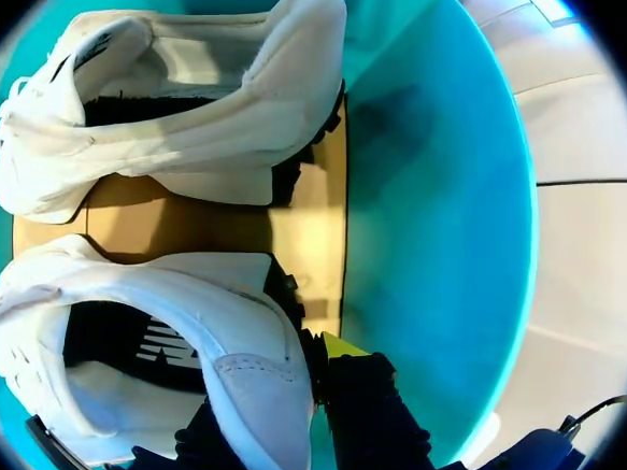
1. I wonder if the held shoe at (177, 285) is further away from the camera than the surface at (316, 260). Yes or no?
no
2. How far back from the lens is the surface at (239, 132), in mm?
70 mm
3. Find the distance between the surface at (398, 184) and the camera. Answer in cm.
11.6 cm
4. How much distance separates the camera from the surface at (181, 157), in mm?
73 mm
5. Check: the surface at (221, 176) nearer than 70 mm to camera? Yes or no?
no
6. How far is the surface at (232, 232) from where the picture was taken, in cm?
14.9 cm
